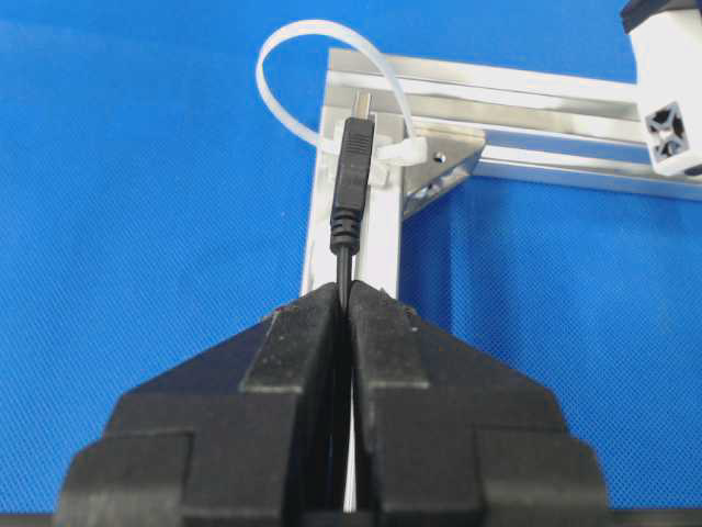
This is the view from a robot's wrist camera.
Input: So is pixel column 280, row 58 further from the camera than 15 cm, would you say?
Output: Yes.
Input: Which of pixel column 37, row 494 and pixel column 421, row 304 is at the front, depth-wise?
Output: Pixel column 37, row 494.
Input: Tell me the distance from the viewpoint to pixel column 553, row 267. (in cm)
Output: Approx. 25.1 cm.
